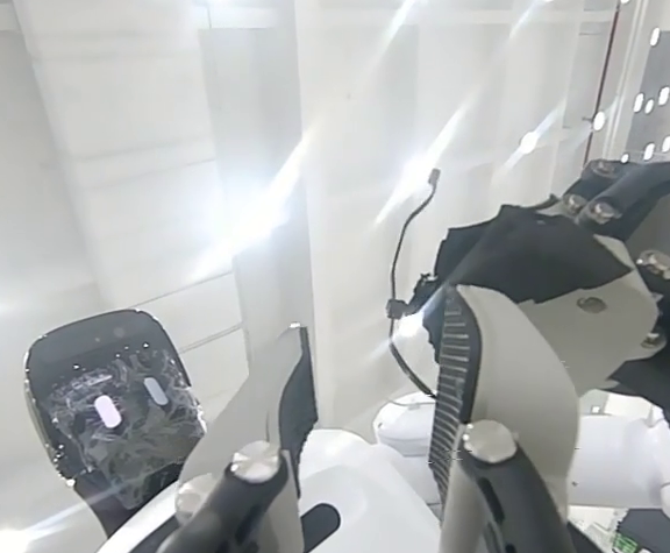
Of the two, the surface at (290, 257) and the surface at (15, 249), the farther is the surface at (290, 257).
Of the two, the surface at (470, 94) and the surface at (13, 330), the farther is the surface at (470, 94).
Of the two, the surface at (620, 128) and the surface at (340, 128), the farther is the surface at (620, 128).
The surface at (265, 42) sits 5.28 m from the camera.
